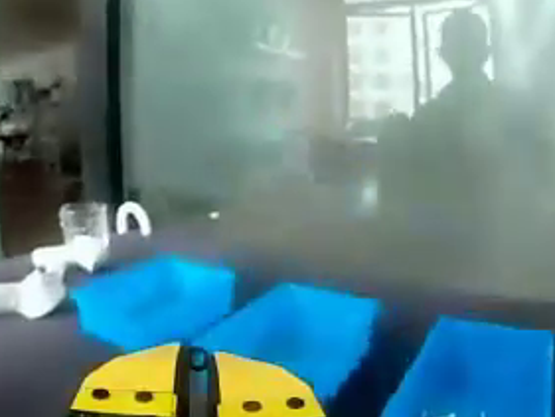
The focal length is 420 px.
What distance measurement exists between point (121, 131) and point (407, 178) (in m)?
0.61

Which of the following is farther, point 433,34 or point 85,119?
point 85,119

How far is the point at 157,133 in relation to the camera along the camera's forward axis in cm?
82.7

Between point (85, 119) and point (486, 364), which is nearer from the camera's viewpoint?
point (486, 364)

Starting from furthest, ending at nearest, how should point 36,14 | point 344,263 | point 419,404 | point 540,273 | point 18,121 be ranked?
point 18,121
point 36,14
point 344,263
point 540,273
point 419,404

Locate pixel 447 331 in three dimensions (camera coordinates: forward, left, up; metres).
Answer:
(0.365, -0.163, -0.118)

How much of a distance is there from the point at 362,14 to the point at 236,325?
0.46 m

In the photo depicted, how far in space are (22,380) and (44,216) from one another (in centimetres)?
126.6

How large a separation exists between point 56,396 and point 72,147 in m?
1.08

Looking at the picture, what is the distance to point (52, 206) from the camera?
1365mm

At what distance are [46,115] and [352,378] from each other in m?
1.30

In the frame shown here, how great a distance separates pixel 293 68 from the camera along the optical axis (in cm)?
64.0

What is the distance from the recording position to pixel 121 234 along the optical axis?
0.82m

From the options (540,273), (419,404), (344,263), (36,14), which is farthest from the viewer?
(36,14)

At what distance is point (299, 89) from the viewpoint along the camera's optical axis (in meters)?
0.64

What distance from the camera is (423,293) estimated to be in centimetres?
56.0

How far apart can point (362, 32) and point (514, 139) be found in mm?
266

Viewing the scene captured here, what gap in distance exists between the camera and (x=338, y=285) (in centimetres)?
59.7

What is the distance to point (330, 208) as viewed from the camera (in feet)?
2.17

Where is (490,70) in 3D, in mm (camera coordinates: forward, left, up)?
(487, -291, 171)

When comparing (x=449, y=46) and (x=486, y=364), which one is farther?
(x=449, y=46)

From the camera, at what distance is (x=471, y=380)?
34.8 centimetres

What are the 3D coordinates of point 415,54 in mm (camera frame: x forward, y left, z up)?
(536, -199, 206)
